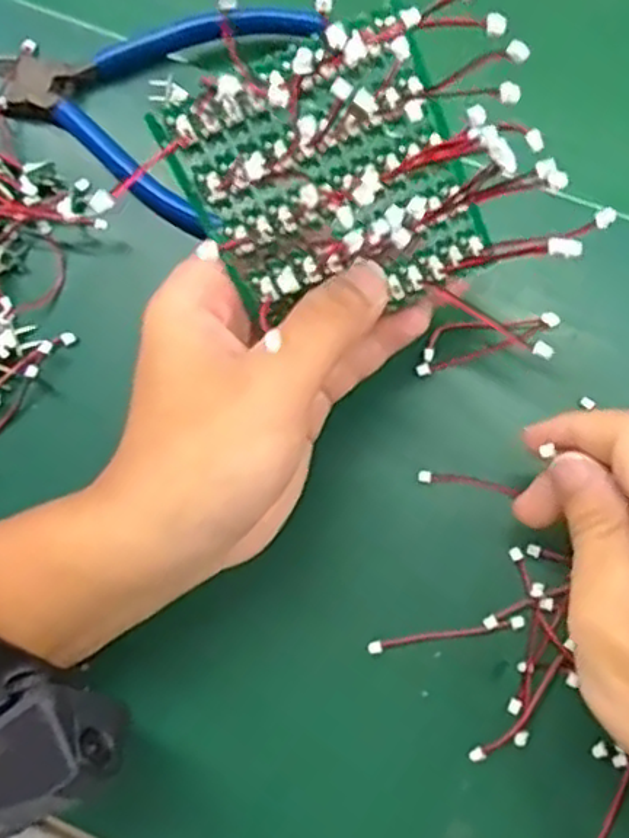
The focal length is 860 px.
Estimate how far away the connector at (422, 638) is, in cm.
31.9
